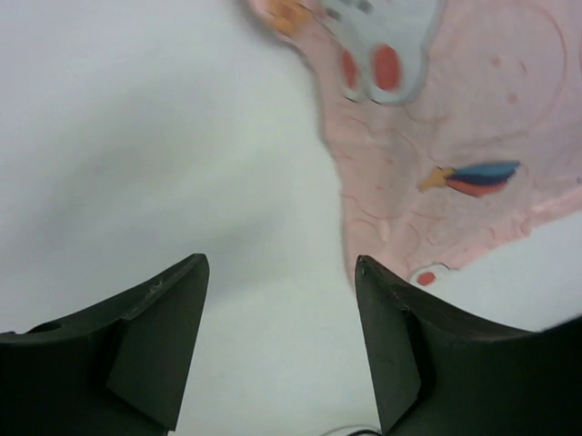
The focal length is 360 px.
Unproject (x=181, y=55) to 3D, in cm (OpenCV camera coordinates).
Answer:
(-6.2, -9.6, 20.2)

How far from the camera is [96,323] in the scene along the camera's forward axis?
0.252ft

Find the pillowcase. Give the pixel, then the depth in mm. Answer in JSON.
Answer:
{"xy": [427, 136], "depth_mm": 195}

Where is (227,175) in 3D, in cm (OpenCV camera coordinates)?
(-4.0, -3.1, 23.0)

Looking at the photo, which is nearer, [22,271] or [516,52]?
[516,52]

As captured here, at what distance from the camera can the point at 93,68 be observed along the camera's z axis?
20.2 cm

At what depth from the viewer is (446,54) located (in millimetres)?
170

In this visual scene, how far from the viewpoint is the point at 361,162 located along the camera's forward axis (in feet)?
0.758

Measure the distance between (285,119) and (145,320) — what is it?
0.528 feet

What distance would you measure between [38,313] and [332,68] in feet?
0.887

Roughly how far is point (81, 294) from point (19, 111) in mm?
129

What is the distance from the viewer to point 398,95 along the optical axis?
0.187 meters

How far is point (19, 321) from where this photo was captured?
26.3 centimetres

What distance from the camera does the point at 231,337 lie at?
284 mm

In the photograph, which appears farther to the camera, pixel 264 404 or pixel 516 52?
pixel 264 404

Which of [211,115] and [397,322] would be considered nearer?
[397,322]

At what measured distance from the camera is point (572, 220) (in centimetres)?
26.2

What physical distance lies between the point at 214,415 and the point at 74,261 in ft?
0.602
